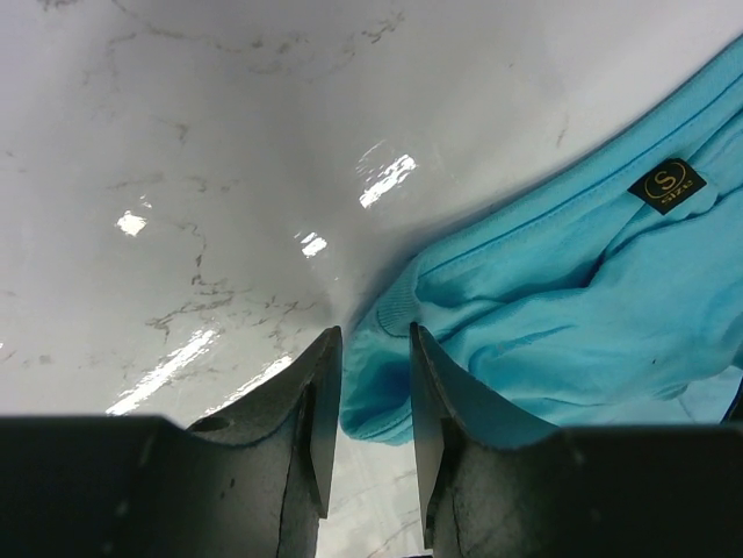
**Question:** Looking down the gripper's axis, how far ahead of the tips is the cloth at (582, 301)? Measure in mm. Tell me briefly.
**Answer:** About 27 mm.

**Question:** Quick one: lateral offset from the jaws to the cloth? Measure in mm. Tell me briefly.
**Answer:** For the cloth: 83 mm to the right.

